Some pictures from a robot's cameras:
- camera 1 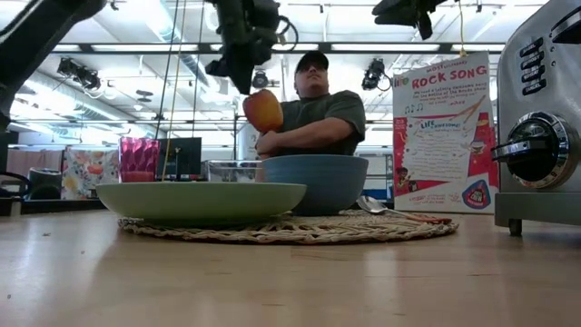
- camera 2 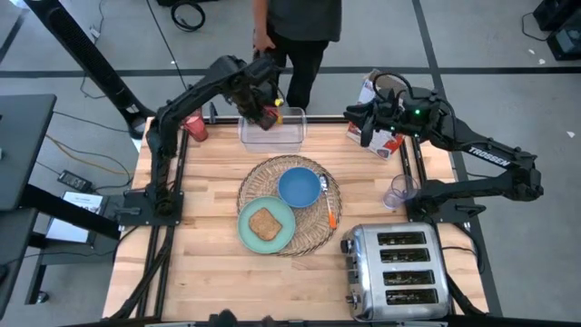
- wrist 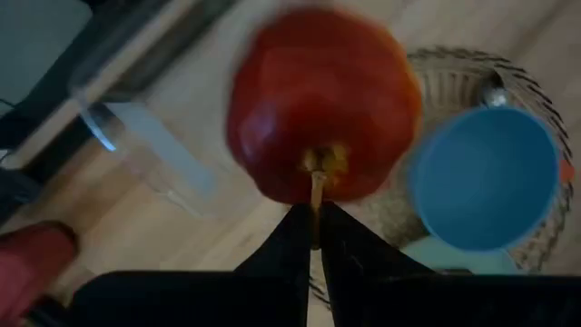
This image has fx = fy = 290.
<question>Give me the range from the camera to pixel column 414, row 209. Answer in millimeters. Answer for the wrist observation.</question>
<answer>About 360 mm.</answer>
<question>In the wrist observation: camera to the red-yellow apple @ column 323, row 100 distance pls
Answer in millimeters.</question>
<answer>About 89 mm.</answer>
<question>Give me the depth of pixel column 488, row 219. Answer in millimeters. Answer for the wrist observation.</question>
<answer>About 323 mm.</answer>
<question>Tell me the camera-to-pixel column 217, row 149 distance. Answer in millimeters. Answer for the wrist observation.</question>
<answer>About 322 mm.</answer>
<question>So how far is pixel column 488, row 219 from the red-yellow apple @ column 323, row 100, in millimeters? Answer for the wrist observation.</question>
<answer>About 323 mm.</answer>
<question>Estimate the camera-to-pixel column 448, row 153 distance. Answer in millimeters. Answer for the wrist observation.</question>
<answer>About 335 mm.</answer>
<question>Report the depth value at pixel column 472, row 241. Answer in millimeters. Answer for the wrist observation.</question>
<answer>About 298 mm.</answer>
